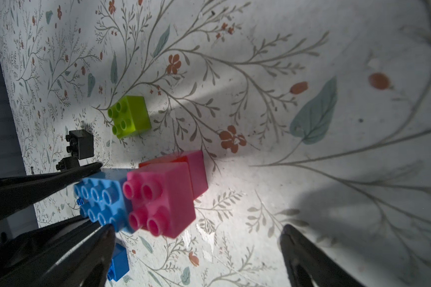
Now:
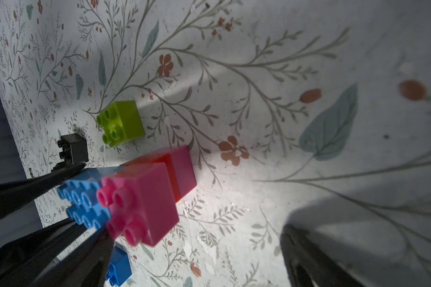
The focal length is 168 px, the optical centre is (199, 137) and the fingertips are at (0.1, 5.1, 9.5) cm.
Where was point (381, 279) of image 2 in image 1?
[362, 250]
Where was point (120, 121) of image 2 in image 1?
[130, 114]
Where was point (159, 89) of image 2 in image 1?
[167, 85]
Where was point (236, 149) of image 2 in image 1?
[235, 138]
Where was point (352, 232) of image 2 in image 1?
[336, 207]
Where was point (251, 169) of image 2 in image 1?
[248, 155]
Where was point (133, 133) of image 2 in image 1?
[141, 126]
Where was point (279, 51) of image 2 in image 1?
[272, 50]
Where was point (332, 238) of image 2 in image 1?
[319, 214]
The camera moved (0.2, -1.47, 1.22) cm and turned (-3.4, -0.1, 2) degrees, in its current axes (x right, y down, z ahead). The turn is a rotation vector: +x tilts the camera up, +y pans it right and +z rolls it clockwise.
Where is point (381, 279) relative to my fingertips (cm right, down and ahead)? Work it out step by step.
Same point in image 1: (362, 250)
Lens distortion: small
Corrected for the turn = (362, 250) rotated by (3.4, 0.1, -2) degrees = (360, 231)
Parallax in y = 231 - 279 = -48 px
Pixels from centre = 231 - 137 = 94 px
Depth = (focal length * move down - pixels from centre * move ahead) / parallax = (168 * (-1.47) - 94 * 1.22) / (-48) = (-246.96 - 114.68) / (-48) = -361.64 / (-48) = 7.5 cm
Right of the camera: about 8.2 cm
Down from the camera: about 6.0 cm
Offset = (right, down, depth) - fingertips = (8.2, 6.0, 7.5) - (0.1, 5.1, 9.5) = (8.1, 0.9, -2.0) cm
Between the fingers? no
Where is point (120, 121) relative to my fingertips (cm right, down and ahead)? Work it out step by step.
Same point in image 1: (130, 114)
Lens distortion: small
Corrected for the turn = (130, 114) rotated by (3.4, 0.1, -2) degrees = (129, 106)
Parallax in y = 106 - 121 = -15 px
Pixels from centre = 106 - 137 = -31 px
Depth = (focal length * move down - pixels from centre * move ahead) / parallax = (168 * (-1.47) - (-31) * 1.22) / (-15) = (-246.96 - (-37.82)) / (-15) = -209.14 / (-15) = 13.9 cm
Right of the camera = (x - centre x) * depth / focal length = (120 - 199) * 13.9 / 168 = -6.5 cm
Down from the camera = (y - centre y) * depth / focal length = (121 - 137) * 13.9 / 168 = -1.3 cm
Offset = (right, down, depth) - fingertips = (-6.5, -1.3, 13.9) - (0.1, 5.1, 9.5) = (-6.6, -6.4, 4.4) cm
Between the fingers? no
